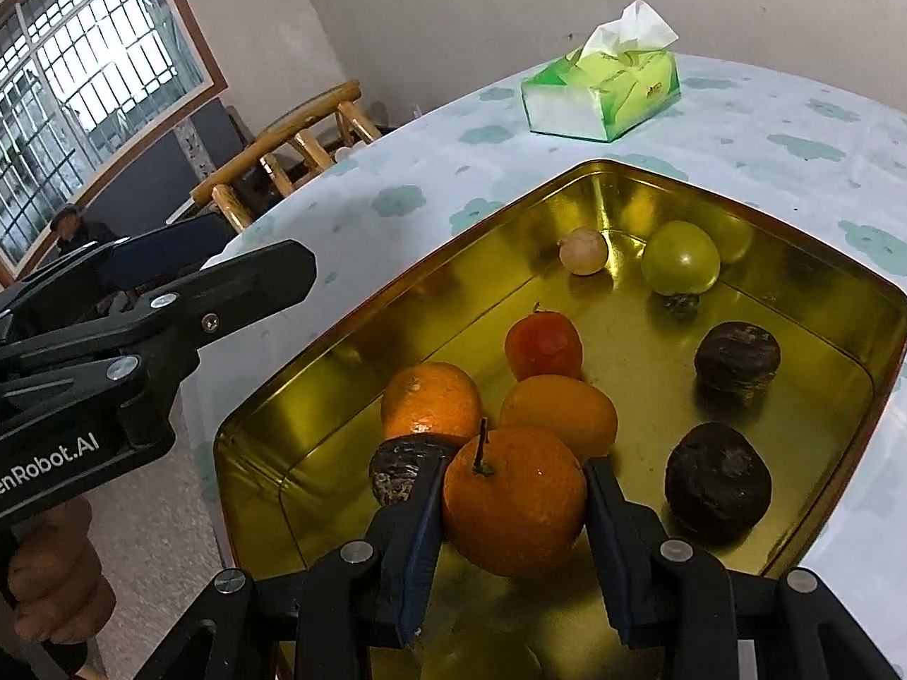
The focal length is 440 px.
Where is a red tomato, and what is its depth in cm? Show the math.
Position in the image: (543, 344)
Endpoints: (504, 346), (581, 344)
Span in the image = sqrt((581 - 504)^2 + (346 - 344)^2) = 77 px
Real span ≈ 3.1 cm
Distance from the camera = focal length * real span / span in the image = 440 * 3.1 / 77 = 17.7 cm
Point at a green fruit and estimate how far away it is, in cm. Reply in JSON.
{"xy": [681, 256], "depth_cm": 17.8}
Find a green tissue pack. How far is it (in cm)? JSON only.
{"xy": [602, 90], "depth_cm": 29.2}
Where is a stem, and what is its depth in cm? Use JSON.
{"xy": [478, 463], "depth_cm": 9.9}
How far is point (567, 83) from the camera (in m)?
0.308
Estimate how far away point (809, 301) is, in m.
0.154
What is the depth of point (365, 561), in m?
0.072
